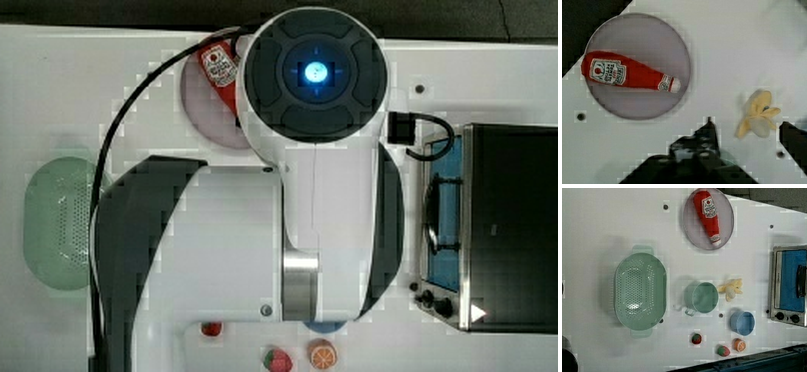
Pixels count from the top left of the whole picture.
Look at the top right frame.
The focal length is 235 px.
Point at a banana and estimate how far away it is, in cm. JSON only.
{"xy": [758, 116], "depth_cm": 56.5}
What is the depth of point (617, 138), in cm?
55.2
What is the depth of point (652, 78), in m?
0.515
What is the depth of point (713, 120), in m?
0.565
